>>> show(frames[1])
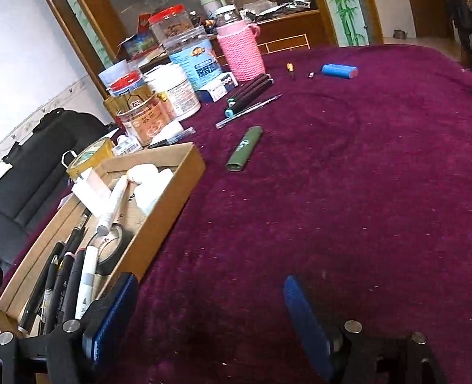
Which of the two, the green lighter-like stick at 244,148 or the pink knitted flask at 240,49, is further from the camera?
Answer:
The pink knitted flask is further away.
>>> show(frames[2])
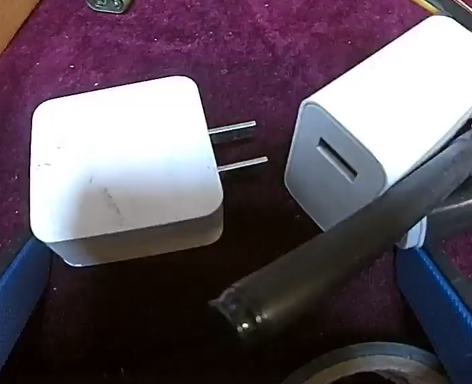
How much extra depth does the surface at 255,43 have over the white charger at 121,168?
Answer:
0.051 metres behind.
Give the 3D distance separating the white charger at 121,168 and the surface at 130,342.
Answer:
Looks like 0.048 metres.
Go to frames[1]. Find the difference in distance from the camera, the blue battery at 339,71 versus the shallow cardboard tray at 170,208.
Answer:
Close to 0.165 metres.
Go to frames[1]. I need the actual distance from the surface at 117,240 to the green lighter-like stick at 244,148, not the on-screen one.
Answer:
Somewhere around 0.182 metres.
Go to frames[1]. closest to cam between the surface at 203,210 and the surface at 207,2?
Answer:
It looks like the surface at 203,210 is nearer.
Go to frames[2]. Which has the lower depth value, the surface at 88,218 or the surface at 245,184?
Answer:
Closer: the surface at 88,218
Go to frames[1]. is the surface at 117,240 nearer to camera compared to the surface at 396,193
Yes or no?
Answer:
no
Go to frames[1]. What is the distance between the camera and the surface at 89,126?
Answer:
That's 1.334 metres.
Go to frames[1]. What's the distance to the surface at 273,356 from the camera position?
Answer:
I'd estimate 0.130 metres.
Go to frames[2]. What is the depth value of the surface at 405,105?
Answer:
The camera is 0.085 metres from the surface at 405,105.
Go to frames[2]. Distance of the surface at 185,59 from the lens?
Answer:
The camera is 0.148 metres from the surface at 185,59.
